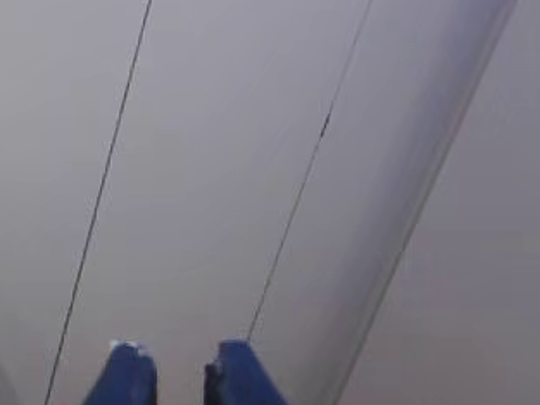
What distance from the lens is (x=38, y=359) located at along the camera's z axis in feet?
4.682

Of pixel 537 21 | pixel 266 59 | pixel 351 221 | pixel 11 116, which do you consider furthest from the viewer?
pixel 351 221

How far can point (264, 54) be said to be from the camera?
52.76 inches

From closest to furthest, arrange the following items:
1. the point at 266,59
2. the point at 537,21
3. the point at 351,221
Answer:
1. the point at 266,59
2. the point at 537,21
3. the point at 351,221

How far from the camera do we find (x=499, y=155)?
155.1 centimetres

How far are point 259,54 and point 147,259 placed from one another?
39.5cm

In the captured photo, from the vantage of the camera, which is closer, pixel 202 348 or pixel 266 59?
pixel 266 59

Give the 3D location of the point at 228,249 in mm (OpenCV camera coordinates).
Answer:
(-74, 83, 1510)

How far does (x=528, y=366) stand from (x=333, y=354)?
15.16 inches

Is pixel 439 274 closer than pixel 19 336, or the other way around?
pixel 19 336

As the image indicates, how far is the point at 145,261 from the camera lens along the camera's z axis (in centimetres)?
143.2

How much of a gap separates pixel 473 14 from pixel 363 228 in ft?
1.425

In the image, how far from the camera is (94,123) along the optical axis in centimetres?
125.3

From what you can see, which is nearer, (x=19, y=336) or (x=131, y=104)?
(x=131, y=104)

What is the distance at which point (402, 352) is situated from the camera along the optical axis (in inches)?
67.71

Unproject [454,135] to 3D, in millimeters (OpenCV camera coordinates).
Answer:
(336, -124, 1598)

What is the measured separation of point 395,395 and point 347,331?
0.155 m

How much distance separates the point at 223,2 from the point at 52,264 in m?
0.497

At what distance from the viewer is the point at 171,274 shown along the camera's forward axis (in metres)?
1.476

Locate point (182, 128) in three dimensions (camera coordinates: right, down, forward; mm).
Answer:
(-139, -118, 1334)

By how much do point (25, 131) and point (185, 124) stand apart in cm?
25.9

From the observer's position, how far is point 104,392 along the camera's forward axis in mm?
99

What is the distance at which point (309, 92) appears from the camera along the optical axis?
1422 mm
